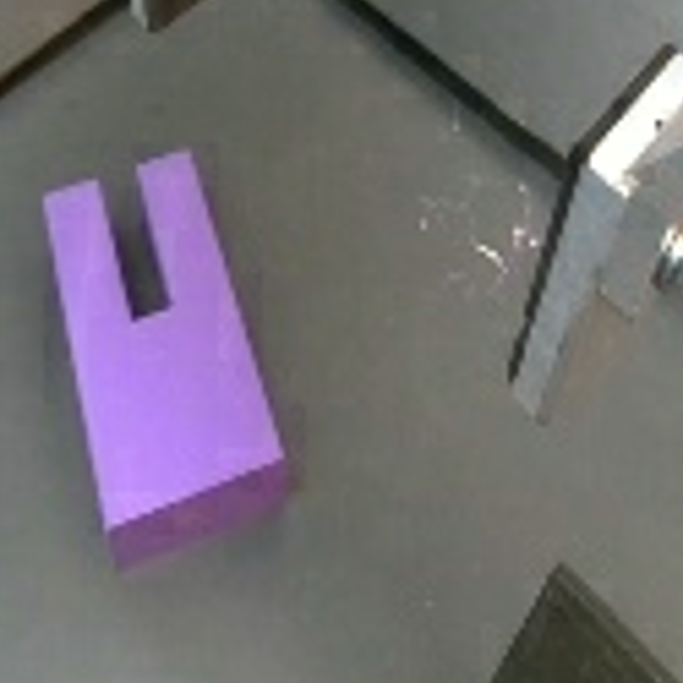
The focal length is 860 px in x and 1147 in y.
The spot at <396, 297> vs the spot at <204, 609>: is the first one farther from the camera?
Yes
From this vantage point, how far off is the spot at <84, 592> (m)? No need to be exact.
0.24 m
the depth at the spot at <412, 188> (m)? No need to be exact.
0.32 m
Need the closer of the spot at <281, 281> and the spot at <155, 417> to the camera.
The spot at <155, 417>
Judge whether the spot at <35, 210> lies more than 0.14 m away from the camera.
Yes
